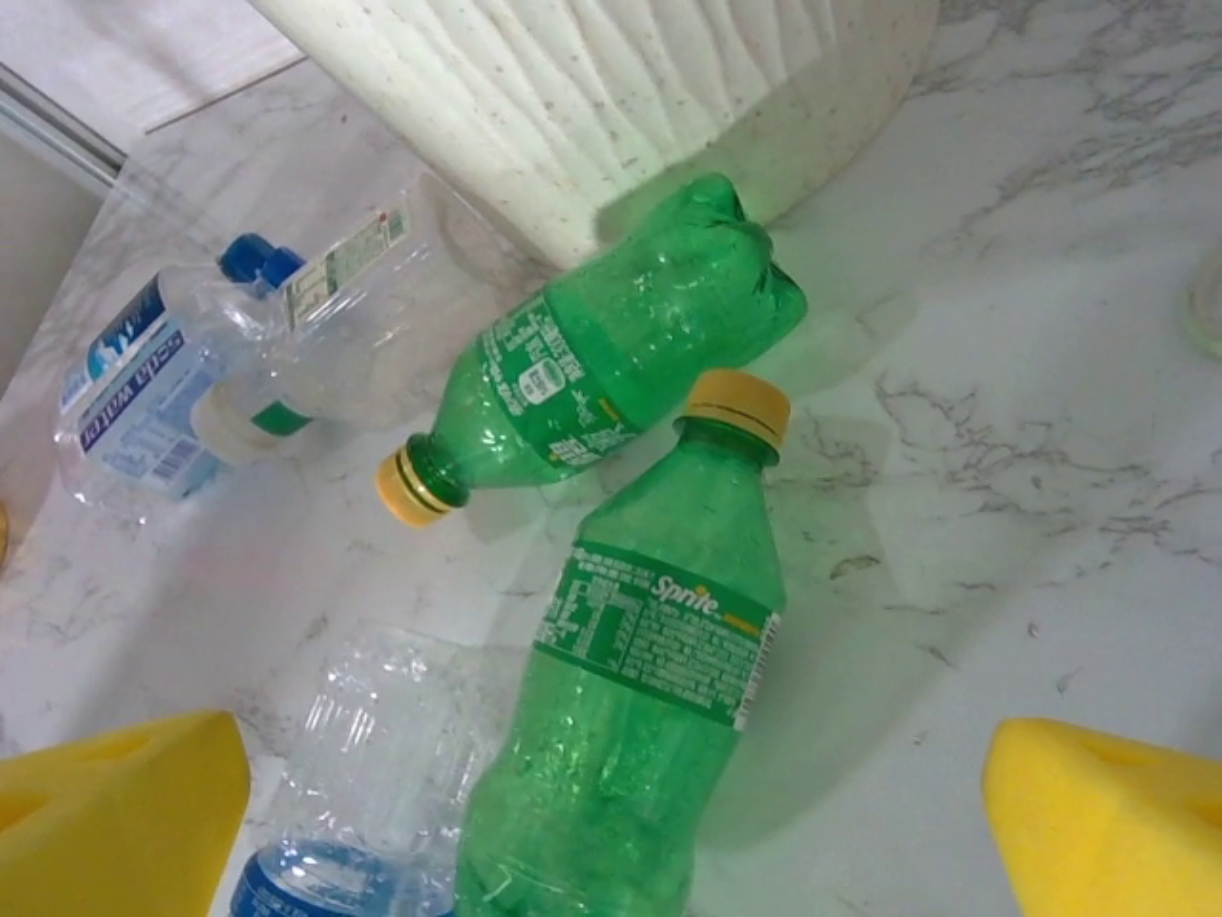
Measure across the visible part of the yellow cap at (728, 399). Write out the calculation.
True size ≈ 2.8 cm
Edge pixels: (696, 387), (788, 421)
Apparent size = sqrt((788 - 696)^2 + (421 - 387)^2) = 98 px
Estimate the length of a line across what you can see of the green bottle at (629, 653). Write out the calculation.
True size ≈ 5.6 cm
Edge pixels: (542, 625), (752, 694)
Apparent size = sqrt((752 - 542)^2 + (694 - 625)^2) = 221 px
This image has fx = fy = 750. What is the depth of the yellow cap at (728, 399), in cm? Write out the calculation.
Depth = focal length * true size / apparent size = 750 * 2.8 / 98 = 21.4 cm
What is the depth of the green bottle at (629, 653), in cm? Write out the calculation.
Depth = focal length * true size / apparent size = 750 * 5.6 / 221 = 19.0 cm
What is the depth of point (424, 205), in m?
0.302
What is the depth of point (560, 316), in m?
0.235
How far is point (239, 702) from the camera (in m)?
0.326
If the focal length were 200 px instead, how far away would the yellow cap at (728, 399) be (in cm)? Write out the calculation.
Depth = focal length * true size / apparent size = 200 * 2.8 / 98 = 5.7 cm
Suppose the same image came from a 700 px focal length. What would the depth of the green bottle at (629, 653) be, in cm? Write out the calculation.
Depth = focal length * true size / apparent size = 700 * 5.6 / 221 = 17.7 cm
